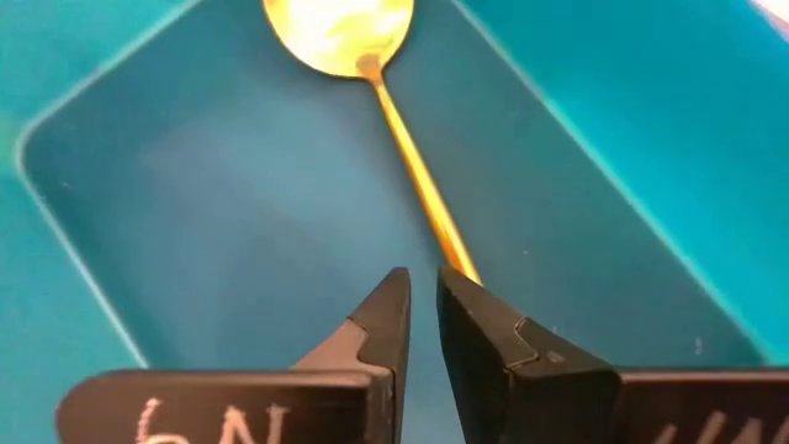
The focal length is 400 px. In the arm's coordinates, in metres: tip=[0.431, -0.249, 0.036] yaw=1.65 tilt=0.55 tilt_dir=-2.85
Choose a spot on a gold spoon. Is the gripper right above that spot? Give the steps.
Gold spoon: pixel (369, 74)
Going straight down, the gripper lands at: (433, 287)
Error right in the picture ≈ -0.022 m
Error up in the picture ≈ 0.076 m
Picture right, in the arm's axes = (cos(yaw), sin(yaw)) = (cos(1.65), sin(1.65)) = (-0.079, 0.997)
Picture up, in the arm's axes = (-sin(yaw), cos(yaw)) = (-0.997, -0.079)
Move = error right × picture right + error up × picture up = -0.022 × (-0.079, 0.997) + 0.076 × (-0.997, -0.079) = (-0.074, -0.028) m
Goal = tip + move = (0.431, -0.249) + (-0.074, -0.028) = (0.357, -0.277) m
Distance to move = √((-0.074)² + (-0.028)²) = 0.079 m
Lined up (within 0.02 m)? 0.079 ≥ 0.02, so no
